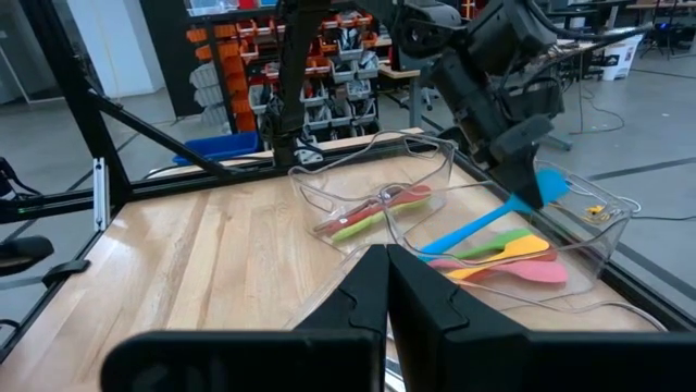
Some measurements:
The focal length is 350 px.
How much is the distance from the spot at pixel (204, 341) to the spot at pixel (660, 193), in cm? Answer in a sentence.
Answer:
From the spot at pixel (204, 341) to the spot at pixel (660, 193) it is 304.7 cm.
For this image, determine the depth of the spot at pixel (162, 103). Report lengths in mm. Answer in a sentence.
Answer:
The spot at pixel (162, 103) lies at roughly 4854 mm from the camera.
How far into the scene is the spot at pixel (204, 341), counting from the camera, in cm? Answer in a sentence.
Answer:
In this image, the depth of the spot at pixel (204, 341) is roughly 3.5 cm.
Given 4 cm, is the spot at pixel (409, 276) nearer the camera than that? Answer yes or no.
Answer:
No.
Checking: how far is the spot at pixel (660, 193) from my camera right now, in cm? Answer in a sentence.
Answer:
Measured from the camera, the spot at pixel (660, 193) is 228.5 cm away.
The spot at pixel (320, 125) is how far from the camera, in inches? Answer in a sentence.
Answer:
The spot at pixel (320, 125) is at a depth of 97.4 in.
